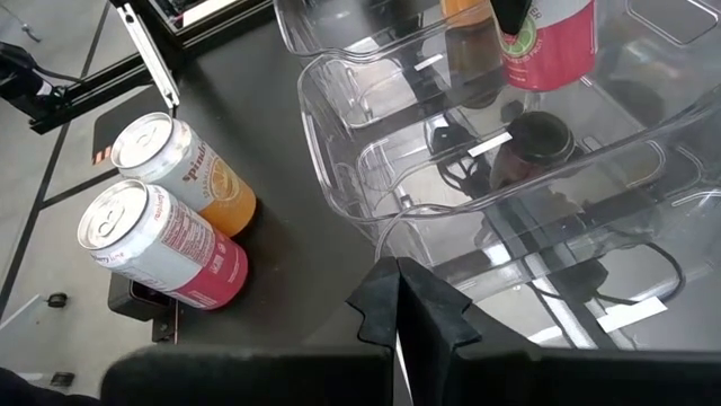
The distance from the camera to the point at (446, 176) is 33.1 cm.
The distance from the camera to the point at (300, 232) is 35.2 cm.
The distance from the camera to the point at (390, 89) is 41.4 cm.
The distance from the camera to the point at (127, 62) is 62.9 cm.
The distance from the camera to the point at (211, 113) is 50.9 cm.
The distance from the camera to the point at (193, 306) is 34.6 cm.
